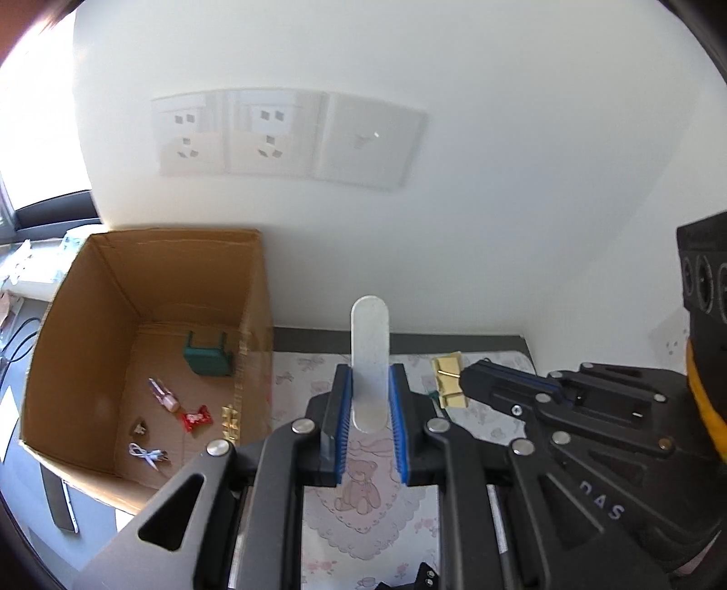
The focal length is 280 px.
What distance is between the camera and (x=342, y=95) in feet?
0.59

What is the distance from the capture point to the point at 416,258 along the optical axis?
35.0 cm

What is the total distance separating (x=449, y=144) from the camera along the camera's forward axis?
22.1 centimetres

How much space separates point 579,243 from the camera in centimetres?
33.6

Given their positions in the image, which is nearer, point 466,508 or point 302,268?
point 466,508

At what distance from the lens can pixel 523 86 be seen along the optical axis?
16.5cm

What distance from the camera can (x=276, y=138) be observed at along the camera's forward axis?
7.95 inches

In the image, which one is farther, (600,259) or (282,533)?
(600,259)

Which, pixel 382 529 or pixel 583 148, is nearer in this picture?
pixel 583 148

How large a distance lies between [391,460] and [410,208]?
341mm

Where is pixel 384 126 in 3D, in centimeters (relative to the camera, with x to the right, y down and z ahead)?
(1.3, -14.9, 20.5)

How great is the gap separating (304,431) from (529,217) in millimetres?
344

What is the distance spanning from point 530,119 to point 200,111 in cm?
30.1

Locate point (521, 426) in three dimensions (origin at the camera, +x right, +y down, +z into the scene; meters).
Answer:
(0.285, 0.232, 0.427)

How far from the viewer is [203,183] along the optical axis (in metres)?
0.23

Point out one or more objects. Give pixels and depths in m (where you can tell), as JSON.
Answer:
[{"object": "clip", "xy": [448, 375], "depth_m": 0.145}, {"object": "open cardboard box", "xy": [114, 290]}, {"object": "white flat oblong stick", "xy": [370, 359], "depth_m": 0.118}, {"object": "red candy", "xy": [196, 418], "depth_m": 0.312}, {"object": "pink bottle", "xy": [165, 395], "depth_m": 0.316}, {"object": "green toy stool", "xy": [208, 356], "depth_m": 0.329}]

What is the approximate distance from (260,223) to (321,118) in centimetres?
13.5

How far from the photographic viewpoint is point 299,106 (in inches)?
7.14
